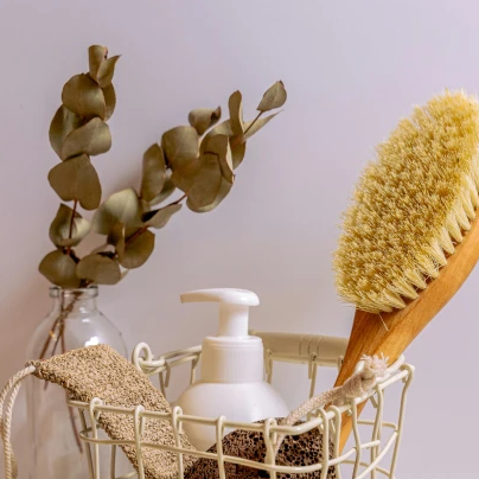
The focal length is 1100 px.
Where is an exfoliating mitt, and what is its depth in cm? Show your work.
Position in the image: (110, 390)
Endpoints: (8, 383), (193, 447)
Apparent span = sqrt((193 - 8)**2 + (447 - 383)**2) = 196 px
Physical span ~ 11.7 cm
Distance from the camera = focal length * physical span / apparent span = 1100 * 11.7 / 196 = 65.7 cm
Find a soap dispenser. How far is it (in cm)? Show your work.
Position in the image: (229, 370)
Endpoints: (210, 447), (231, 288)
Apparent span = sqrt((231 - 210)**2 + (447 - 288)**2) = 160 px
Physical span ~ 10.2 cm
Distance from the camera = focal length * physical span / apparent span = 1100 * 10.2 / 160 = 70.1 cm
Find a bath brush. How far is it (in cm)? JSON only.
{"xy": [410, 238], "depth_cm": 66.1}
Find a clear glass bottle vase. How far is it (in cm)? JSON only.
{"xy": [62, 428], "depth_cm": 81.5}
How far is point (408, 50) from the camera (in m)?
0.81
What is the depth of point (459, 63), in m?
0.81
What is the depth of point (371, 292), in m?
0.67
